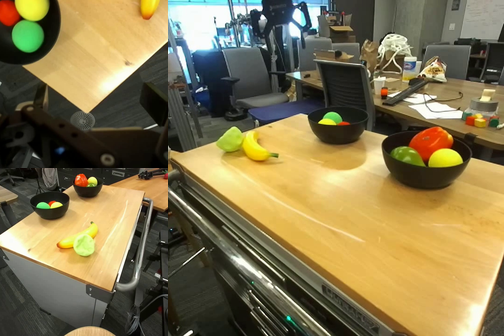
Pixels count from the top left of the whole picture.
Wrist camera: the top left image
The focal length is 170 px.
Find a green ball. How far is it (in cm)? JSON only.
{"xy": [27, 36], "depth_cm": 30.9}
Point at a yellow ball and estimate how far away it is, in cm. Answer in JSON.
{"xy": [32, 9], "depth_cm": 28.8}
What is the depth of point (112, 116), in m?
1.403
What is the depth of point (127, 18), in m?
0.337
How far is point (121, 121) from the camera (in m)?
1.420
